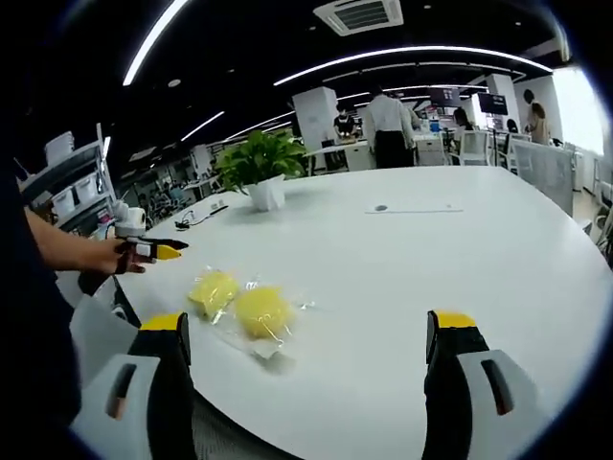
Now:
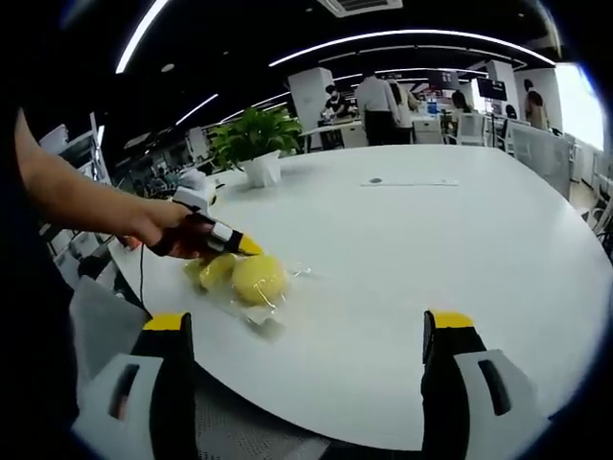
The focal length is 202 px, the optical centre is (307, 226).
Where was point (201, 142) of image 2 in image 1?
[206, 159]
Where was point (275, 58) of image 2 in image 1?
[280, 78]
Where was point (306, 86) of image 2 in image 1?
[310, 106]
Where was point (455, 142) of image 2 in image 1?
[458, 161]
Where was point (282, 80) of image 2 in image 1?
[286, 100]
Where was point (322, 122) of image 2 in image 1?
[326, 142]
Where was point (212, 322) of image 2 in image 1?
[216, 352]
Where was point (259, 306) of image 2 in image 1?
[264, 339]
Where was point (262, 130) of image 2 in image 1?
[267, 154]
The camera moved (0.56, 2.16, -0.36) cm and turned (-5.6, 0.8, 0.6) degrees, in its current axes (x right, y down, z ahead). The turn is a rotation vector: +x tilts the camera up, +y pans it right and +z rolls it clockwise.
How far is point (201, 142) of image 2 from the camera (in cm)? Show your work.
Match in image 1: (206, 159)
Lens distortion: too large to triangulate
Depth by eye: about 521.9 cm
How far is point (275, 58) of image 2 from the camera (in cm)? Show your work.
Match in image 1: (280, 78)
Lens distortion: too large to triangulate
Depth by eye: about 325.0 cm
